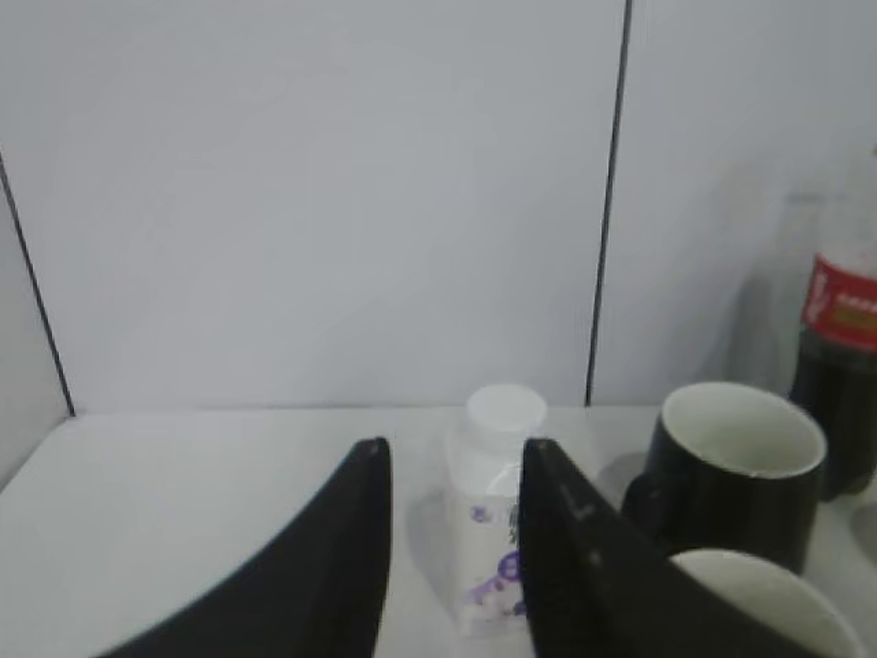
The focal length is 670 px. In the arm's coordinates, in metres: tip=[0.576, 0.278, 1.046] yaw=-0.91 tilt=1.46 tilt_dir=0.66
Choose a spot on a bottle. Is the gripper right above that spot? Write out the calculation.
Bottle: at (836, 373)
Where the gripper would land: below the picture
Gap right in the picture ≈ 0.229 m
Gap up in the picture ≈ 0.242 m
Picture right, in the arm's axes = (cos(yaw), sin(yaw)) = (cos(-0.91), sin(-0.91)) = (0.614, -0.790)
Picture up, in the arm's axes = (-sin(yaw), cos(yaw)) = (0.790, 0.614)
Move = gap right · picture right + gap up · picture up = 0.229 · (0.614, -0.790) + 0.242 · (0.790, 0.614) = (0.332, -0.032) m
Target = tip + move = (0.576, 0.278) + (0.332, -0.032) = (0.908, 0.246) m
Distance to move = √(0.332² + (-0.032)²) = 0.334 m
Lined up (within 0.02 m)? 0.334 ≥ 0.02, so no
